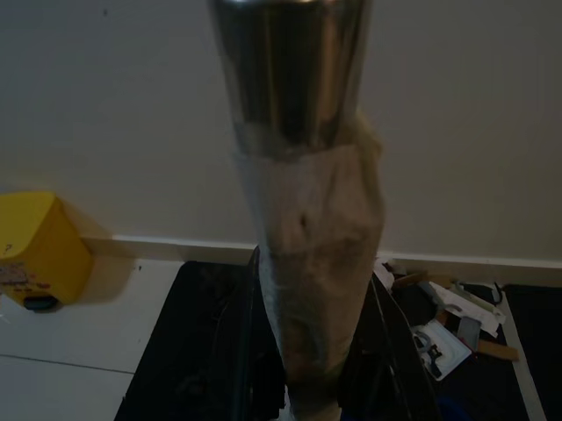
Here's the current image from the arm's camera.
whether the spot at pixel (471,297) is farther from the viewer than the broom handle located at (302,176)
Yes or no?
yes
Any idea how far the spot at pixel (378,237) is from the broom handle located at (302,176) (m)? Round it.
They're about 0.02 m apart.
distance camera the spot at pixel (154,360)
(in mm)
Somewhere near 922 mm.
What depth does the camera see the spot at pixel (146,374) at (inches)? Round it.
Its depth is about 35 in.
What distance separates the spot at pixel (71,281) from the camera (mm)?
1049 mm from the camera.
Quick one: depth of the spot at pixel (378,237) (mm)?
The spot at pixel (378,237) sits about 64 mm away.
